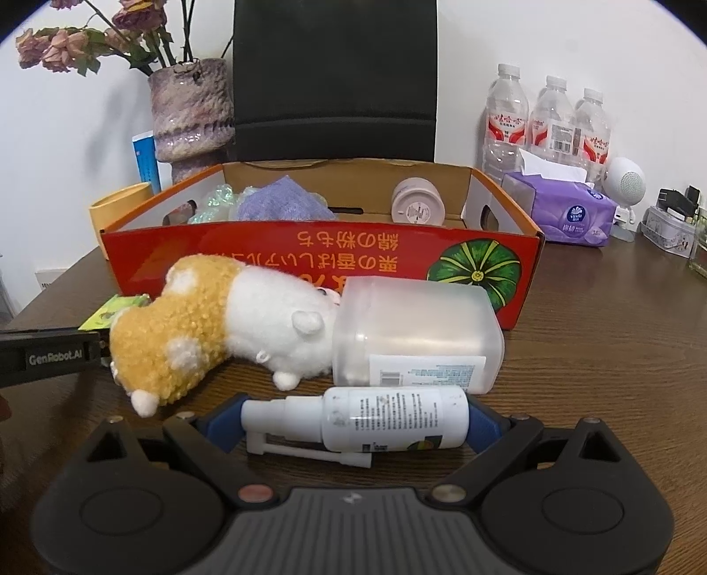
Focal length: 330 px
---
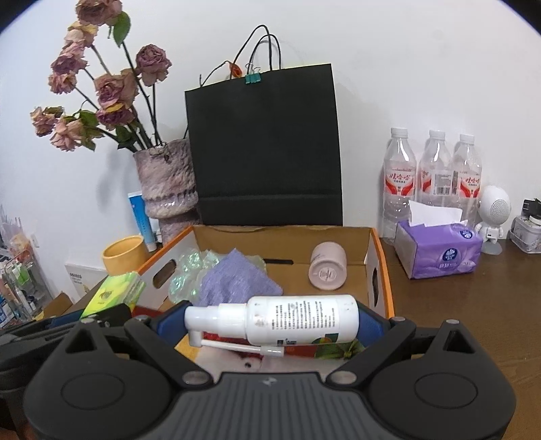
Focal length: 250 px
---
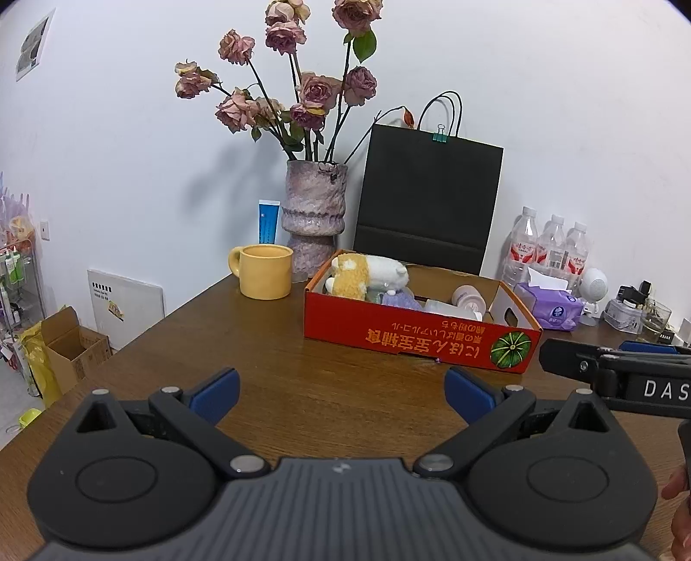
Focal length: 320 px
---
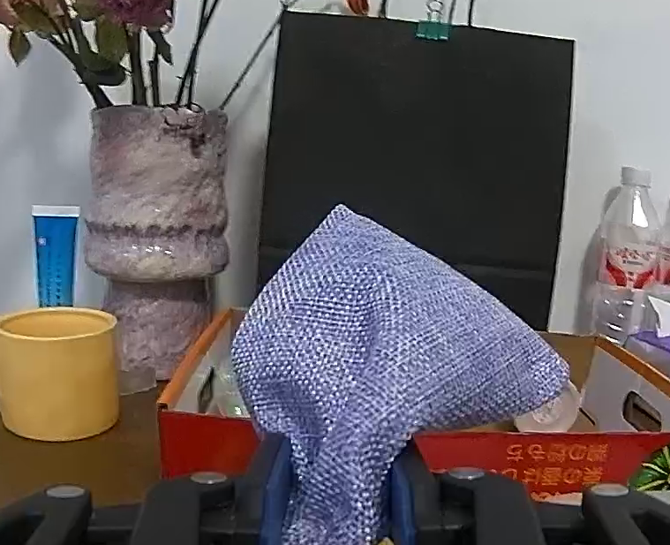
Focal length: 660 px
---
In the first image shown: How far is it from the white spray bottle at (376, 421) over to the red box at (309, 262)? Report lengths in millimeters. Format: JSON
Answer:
{"estimate_mm": 117}
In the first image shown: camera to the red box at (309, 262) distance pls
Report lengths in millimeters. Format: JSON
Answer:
{"estimate_mm": 201}
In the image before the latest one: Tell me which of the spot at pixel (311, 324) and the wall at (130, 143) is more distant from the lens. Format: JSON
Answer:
{"estimate": "wall at (130, 143)"}
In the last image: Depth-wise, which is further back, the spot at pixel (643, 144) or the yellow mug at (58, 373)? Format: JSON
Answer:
{"estimate": "spot at pixel (643, 144)"}
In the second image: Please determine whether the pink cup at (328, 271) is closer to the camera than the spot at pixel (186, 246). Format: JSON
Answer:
{"estimate": true}
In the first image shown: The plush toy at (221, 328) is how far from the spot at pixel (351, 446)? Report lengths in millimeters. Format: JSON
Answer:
{"estimate_mm": 97}
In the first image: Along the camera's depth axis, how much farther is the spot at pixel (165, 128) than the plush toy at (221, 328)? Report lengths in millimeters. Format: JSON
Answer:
{"estimate_mm": 183}
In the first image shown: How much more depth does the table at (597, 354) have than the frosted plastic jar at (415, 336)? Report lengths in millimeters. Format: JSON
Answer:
{"estimate_mm": 36}
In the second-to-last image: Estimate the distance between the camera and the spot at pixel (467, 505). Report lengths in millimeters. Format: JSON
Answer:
{"estimate_mm": 48}
